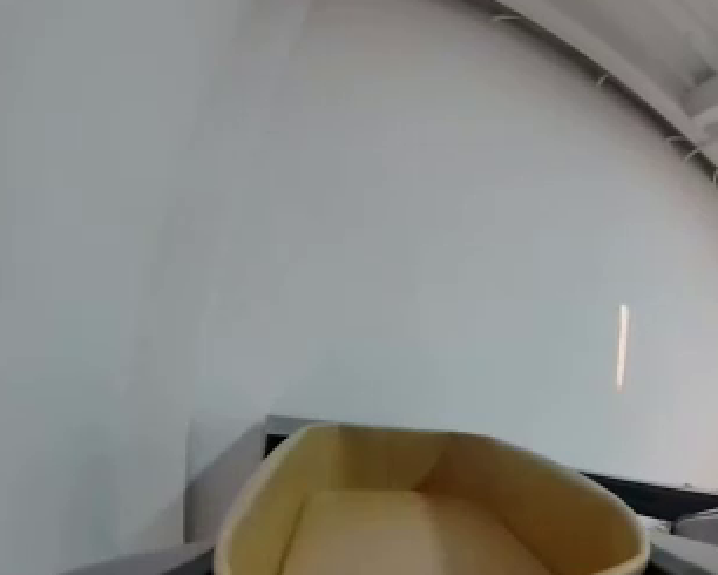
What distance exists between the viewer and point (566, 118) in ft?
4.480

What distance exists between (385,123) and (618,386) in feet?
4.127

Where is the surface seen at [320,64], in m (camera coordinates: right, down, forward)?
(-0.140, -0.717, 1.111)

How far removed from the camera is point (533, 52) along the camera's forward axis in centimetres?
142.8

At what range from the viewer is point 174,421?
0.723 metres

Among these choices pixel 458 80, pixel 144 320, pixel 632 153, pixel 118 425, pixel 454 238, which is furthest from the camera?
pixel 632 153

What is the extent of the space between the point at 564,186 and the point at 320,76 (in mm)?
950

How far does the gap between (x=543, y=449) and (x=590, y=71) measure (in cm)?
186.7

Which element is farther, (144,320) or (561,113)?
(561,113)

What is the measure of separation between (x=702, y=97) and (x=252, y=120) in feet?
7.213

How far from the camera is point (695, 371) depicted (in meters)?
1.243

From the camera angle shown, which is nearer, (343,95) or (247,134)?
(247,134)

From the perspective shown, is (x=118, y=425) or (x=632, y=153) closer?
(x=118, y=425)

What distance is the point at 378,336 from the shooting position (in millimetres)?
927

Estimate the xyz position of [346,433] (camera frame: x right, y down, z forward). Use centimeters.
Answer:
(-0.9, 7.7, 18.0)

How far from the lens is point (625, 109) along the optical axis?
5.060ft

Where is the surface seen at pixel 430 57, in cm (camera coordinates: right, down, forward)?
(23.1, -86.2, 123.9)

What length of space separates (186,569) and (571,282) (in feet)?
4.405

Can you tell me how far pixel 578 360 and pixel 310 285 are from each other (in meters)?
0.930

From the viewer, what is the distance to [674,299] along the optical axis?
4.278ft

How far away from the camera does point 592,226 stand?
4.073 ft

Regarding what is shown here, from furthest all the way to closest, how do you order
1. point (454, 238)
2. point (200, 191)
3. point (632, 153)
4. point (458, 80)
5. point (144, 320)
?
point (632, 153), point (458, 80), point (454, 238), point (200, 191), point (144, 320)

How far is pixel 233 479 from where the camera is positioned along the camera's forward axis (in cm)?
75.0
